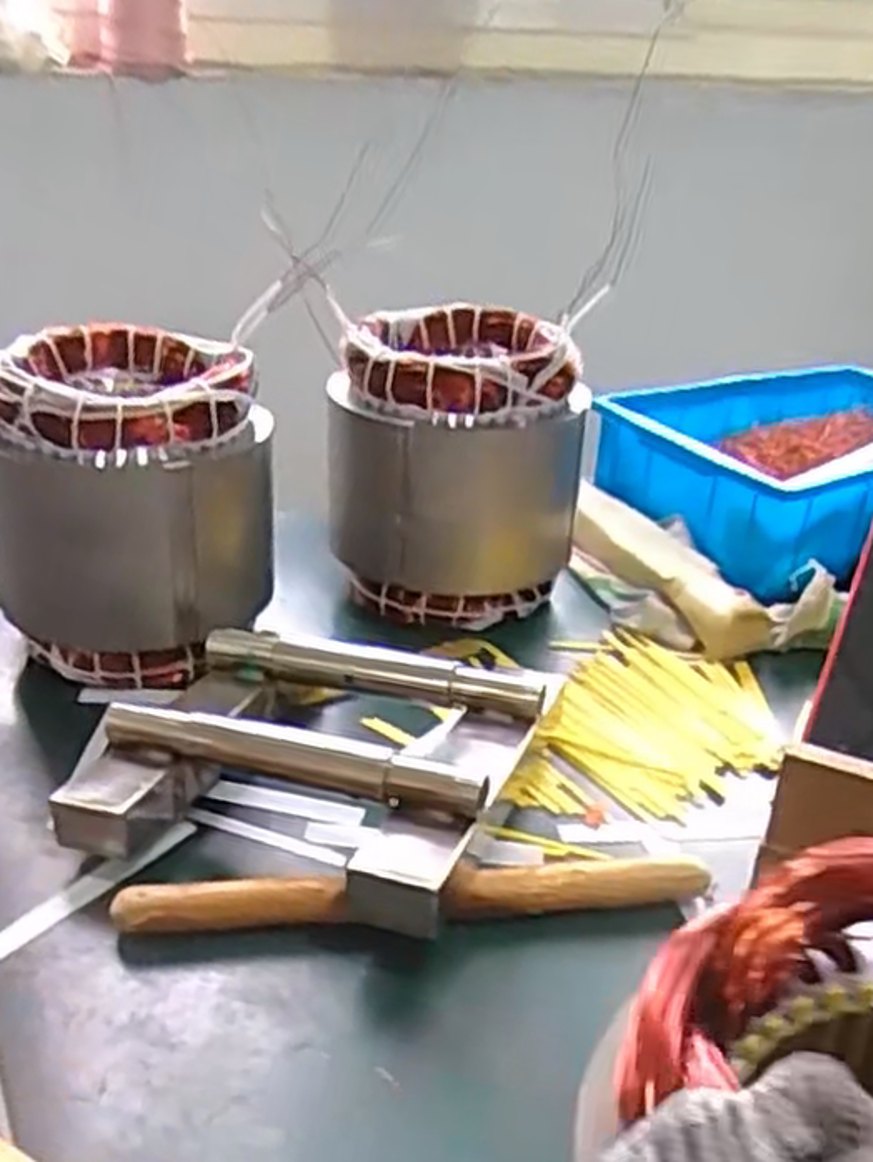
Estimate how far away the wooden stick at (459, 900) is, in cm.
49.0
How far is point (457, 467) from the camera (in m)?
0.657
